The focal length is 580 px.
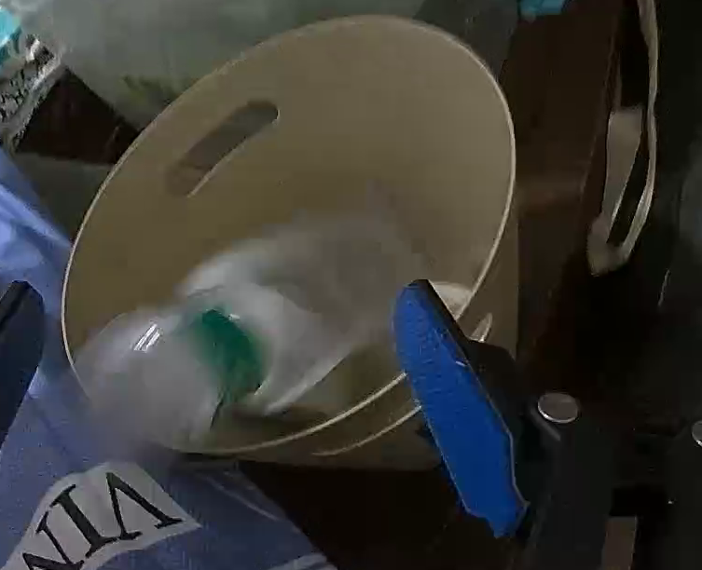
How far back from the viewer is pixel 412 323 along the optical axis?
0.12 meters

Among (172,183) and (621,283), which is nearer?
(172,183)

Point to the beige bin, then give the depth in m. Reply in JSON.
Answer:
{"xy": [403, 74], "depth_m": 0.258}

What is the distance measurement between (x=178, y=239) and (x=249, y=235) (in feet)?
0.14

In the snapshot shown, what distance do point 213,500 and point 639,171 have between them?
14.97 inches

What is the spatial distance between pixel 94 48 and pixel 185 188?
20.2cm

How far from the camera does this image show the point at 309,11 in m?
0.29

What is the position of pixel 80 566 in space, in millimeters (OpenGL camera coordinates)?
(-72, -89, -144)

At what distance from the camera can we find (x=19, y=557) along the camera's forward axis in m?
0.15

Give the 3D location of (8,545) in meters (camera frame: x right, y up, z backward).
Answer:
(-0.107, -0.097, -0.159)

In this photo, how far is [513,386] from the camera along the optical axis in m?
0.10

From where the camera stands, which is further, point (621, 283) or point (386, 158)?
point (621, 283)

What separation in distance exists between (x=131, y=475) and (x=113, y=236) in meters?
0.15

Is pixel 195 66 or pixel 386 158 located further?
pixel 195 66

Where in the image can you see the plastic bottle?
(209, 353)

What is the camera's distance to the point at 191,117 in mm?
298

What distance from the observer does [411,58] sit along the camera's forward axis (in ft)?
0.81

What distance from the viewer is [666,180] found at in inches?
15.16

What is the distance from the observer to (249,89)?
0.979 ft
